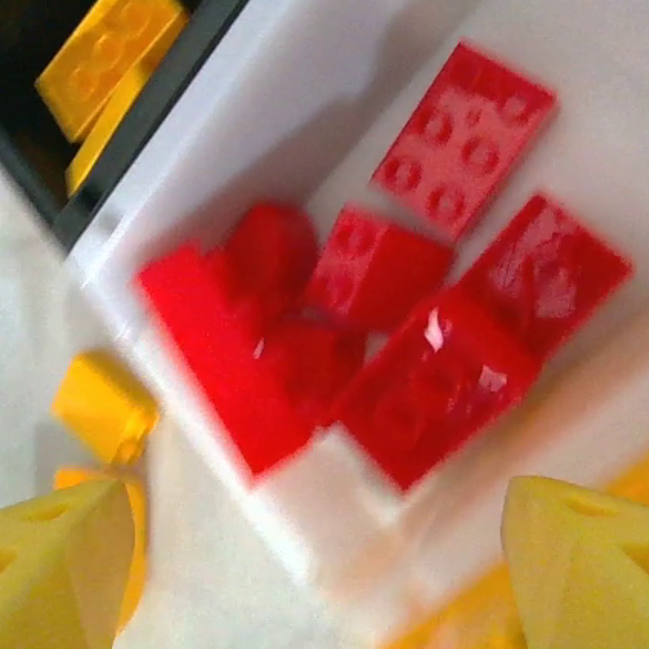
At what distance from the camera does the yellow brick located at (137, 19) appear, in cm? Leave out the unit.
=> 22
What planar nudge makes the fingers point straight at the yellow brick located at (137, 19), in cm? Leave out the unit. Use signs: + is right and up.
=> -6, +6
